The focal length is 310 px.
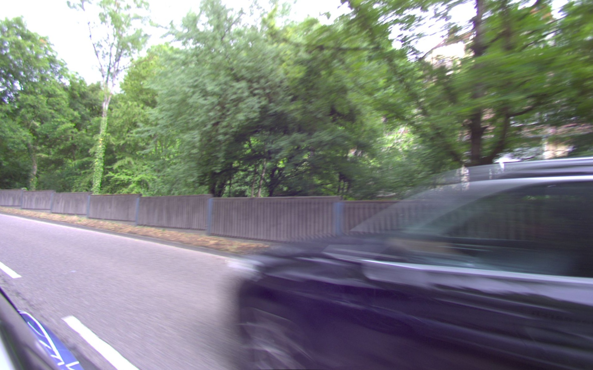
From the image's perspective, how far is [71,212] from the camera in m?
13.9

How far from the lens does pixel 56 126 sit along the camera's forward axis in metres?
24.9

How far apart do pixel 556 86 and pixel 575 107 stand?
1.95 m

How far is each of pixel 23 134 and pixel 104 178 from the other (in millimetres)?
6401

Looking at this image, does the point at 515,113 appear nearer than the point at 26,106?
Yes

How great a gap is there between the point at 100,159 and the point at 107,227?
61.9ft

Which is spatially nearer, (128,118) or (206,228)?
(206,228)

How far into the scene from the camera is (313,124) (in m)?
10.6

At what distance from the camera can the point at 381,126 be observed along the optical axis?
38.5 feet

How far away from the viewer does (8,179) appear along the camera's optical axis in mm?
30833

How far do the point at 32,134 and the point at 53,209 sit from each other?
49.6 feet

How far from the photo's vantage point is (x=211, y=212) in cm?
821

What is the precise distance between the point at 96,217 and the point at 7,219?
7226 mm

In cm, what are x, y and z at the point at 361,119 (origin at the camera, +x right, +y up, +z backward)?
(320, 289, -1422)

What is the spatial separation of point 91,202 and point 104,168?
12.8 meters

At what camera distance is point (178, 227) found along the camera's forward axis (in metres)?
9.05

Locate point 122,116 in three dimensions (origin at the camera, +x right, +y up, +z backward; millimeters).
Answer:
(-12457, 4808, -22599)

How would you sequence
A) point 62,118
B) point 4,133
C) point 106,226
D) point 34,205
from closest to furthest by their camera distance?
1. point 106,226
2. point 34,205
3. point 4,133
4. point 62,118

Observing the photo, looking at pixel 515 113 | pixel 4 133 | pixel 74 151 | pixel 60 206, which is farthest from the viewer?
pixel 74 151

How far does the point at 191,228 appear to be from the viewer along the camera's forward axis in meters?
8.76

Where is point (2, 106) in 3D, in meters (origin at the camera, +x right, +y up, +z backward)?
(-24.48, 6.37, -26.02)

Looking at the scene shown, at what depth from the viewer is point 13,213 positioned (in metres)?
17.0

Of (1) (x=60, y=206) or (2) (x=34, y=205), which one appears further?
(2) (x=34, y=205)
